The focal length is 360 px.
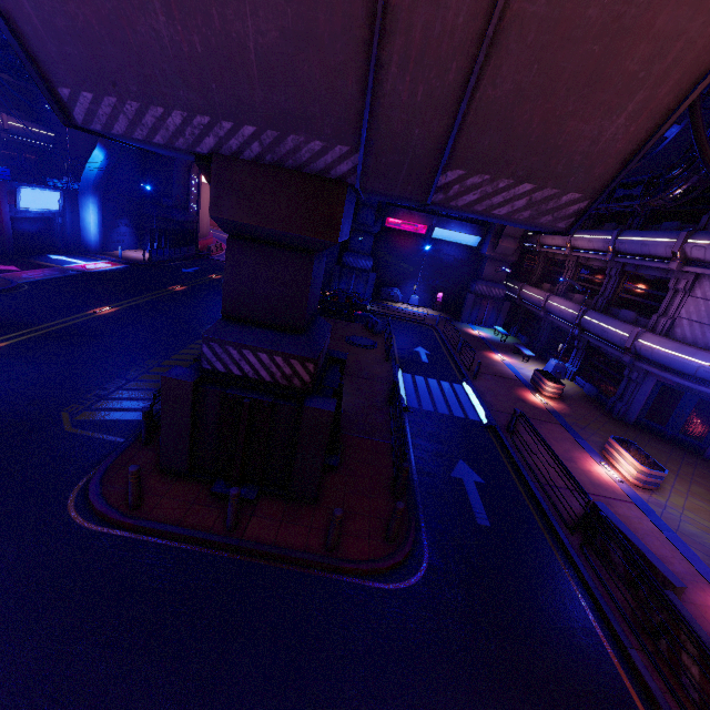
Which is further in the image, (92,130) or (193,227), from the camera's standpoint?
(193,227)

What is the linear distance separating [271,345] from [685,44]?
7.98 metres

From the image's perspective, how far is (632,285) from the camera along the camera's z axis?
20141 mm

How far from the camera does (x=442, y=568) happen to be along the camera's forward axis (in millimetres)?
8203

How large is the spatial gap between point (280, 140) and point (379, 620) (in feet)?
30.2

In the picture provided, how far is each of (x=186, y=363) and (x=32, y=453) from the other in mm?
6621

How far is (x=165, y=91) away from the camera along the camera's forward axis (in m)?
6.01

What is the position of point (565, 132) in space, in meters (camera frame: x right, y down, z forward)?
(3.22, -3.41, 5.45)

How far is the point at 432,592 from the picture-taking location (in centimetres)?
759

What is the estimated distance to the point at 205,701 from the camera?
17.2 feet

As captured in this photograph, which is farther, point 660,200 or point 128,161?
point 128,161

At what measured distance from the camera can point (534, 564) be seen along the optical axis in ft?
29.1

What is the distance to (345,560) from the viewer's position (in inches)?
302

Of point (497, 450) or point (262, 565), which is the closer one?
point (262, 565)

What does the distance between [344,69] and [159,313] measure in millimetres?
18544

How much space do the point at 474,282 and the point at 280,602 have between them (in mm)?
32235

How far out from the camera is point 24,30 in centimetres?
555

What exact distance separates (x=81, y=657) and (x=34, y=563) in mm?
2194

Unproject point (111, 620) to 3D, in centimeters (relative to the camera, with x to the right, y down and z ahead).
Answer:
(-408, 445, 595)

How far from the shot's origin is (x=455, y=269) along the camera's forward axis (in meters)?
36.1

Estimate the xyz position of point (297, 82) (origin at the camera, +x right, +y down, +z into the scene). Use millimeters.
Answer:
(-886, -4223, 5504)

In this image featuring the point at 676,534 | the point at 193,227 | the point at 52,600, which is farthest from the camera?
the point at 193,227

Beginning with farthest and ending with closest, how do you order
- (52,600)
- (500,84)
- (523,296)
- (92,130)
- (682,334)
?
(523,296), (682,334), (92,130), (52,600), (500,84)
